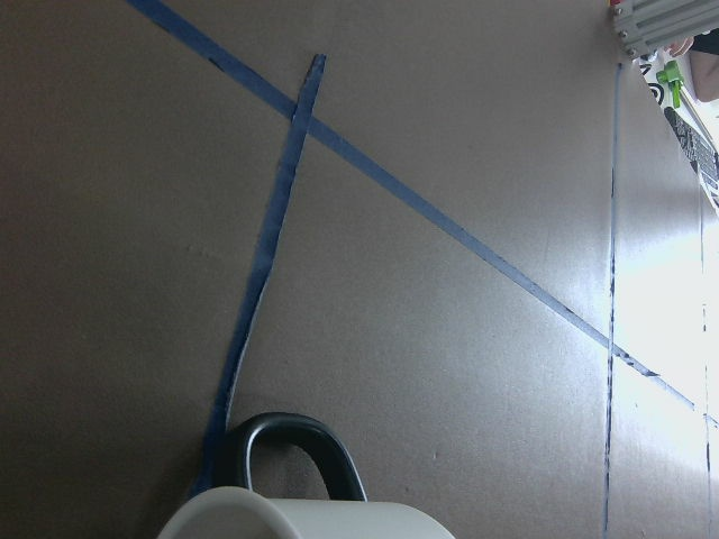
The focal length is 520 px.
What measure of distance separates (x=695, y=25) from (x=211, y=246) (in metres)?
0.663

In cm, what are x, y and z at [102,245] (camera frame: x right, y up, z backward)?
(-9.0, 1.0, -18.3)

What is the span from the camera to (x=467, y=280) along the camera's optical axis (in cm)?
33.6

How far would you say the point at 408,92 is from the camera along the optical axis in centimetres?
31.9

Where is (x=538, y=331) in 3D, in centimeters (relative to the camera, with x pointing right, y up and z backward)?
(13.5, -4.5, -39.6)

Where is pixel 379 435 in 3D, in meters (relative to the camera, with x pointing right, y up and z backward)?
(0.010, -0.082, -0.264)

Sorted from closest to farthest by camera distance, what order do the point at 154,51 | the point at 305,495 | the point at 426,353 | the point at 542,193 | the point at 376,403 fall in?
1. the point at 154,51
2. the point at 305,495
3. the point at 376,403
4. the point at 426,353
5. the point at 542,193

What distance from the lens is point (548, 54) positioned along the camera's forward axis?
18.79 inches

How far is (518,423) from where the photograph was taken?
360 mm

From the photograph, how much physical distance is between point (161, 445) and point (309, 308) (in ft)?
0.280

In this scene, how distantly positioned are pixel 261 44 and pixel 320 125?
0.151ft

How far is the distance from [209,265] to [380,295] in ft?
0.321

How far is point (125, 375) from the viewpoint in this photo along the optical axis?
183mm

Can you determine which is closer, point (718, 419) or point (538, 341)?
point (538, 341)

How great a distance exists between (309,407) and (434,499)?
0.348ft

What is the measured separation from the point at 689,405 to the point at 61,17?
74.4 centimetres

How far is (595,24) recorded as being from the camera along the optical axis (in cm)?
58.0

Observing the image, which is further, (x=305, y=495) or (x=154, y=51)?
(x=305, y=495)

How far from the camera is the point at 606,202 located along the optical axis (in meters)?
0.523

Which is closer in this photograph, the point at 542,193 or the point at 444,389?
the point at 444,389

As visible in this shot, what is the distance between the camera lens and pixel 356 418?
0.255 meters

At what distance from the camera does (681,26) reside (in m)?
0.614

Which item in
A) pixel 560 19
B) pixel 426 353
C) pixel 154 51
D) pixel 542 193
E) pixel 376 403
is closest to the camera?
pixel 154 51
